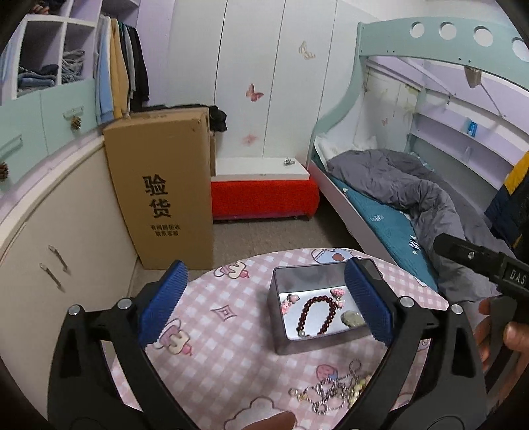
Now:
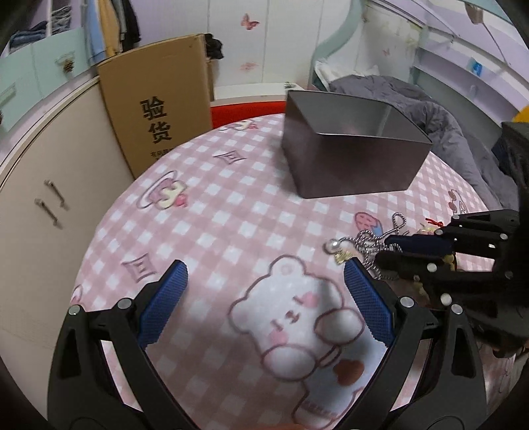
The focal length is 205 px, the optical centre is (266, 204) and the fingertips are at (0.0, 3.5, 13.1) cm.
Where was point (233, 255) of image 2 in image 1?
[226, 394]
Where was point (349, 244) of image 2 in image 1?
[308, 390]
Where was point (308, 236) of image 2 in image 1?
[278, 385]
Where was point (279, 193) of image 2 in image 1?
[261, 352]
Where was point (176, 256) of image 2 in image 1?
[187, 391]
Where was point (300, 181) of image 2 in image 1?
[278, 342]
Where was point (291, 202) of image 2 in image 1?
[269, 359]
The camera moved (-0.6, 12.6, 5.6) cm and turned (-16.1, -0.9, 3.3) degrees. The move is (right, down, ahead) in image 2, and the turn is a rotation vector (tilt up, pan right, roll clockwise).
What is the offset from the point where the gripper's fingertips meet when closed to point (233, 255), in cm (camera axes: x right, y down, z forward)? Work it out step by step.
In image 1: (226, 394)
Lens distortion: too large to triangulate
Estimated depth: about 14.6 cm
Right of the camera = (x - centre x) * depth / focal length = (233 - 266) * 14.6 / 205 = -2.4 cm
Down from the camera = (y - centre y) * depth / focal length = (255 - 204) * 14.6 / 205 = 3.6 cm
From the fingertips = (right, down, depth) - fingertips = (-2.4, 3.6, 14.6) - (0.0, 3.5, 13.1) = (-2.4, 0.1, 1.5) cm
If I closed now, would that point be between the fingertips? maybe
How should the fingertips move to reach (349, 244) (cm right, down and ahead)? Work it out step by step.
In image 1: (308, 390)
Lens distortion: too large to triangulate
Estimated depth: about 15.5 cm
Right of the camera: about 6.8 cm
Down from the camera: about 3.3 cm
From the fingertips = (right, down, depth) - fingertips = (6.8, 3.3, 15.5) - (0.0, 3.5, 13.1) = (6.8, -0.2, 2.4) cm
If I closed now, would that point be between the fingertips? no
